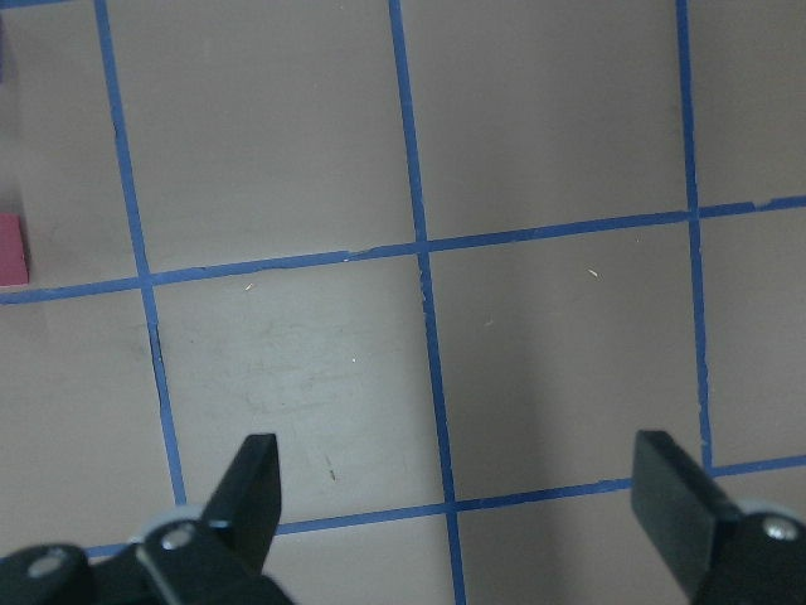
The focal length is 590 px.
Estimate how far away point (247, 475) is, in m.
0.121
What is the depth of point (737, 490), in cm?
54.7
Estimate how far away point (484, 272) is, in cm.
51.5
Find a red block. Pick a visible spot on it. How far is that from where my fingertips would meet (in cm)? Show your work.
Where the fingertips would meet: pixel (455, 443), depth ≈ 15.9 cm
Red block: pixel (13, 257), depth ≈ 48.4 cm
Ahead = object depth − fingertip depth = 48.4 − 15.9 = 32.5 cm
Right of the fingertips ≈ -34.2 cm
Down from the fingertips ≈ -7.4 cm
Distance = √(ahead² + right² + down²) = √(32.5² + (-34.2)² + (-7.4)²) = 47.8 cm
